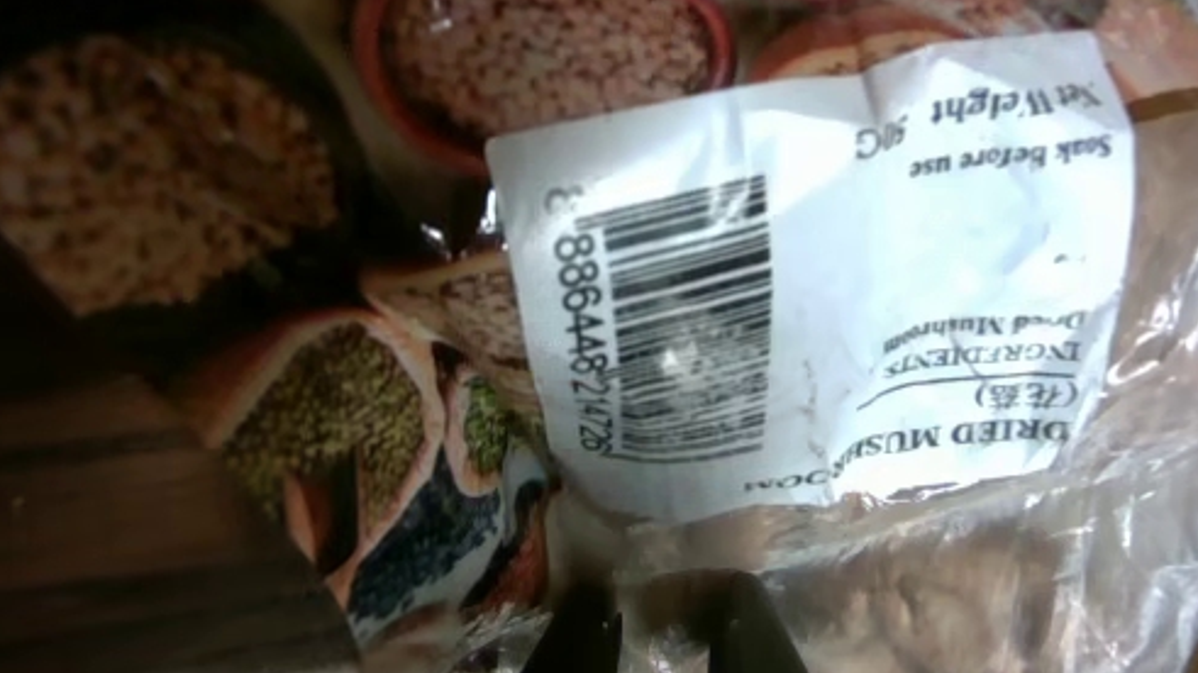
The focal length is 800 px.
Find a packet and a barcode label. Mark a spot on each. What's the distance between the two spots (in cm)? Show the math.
Packet: at (306, 45), depth: about 5.9 cm
Barcode label: at (686, 242), depth: about 7.0 cm
Difference across the image: about 3.2 cm
Depth difference = 7.0 - 5.9 = 1.1 cm
Straight-line distance = sqrt(difference across the image^2 + depth difference^2) = sqrt(3.2^2 + 1.1^2) = 3.4 cm
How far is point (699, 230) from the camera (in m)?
0.07
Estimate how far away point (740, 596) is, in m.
0.09
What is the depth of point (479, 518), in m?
0.08
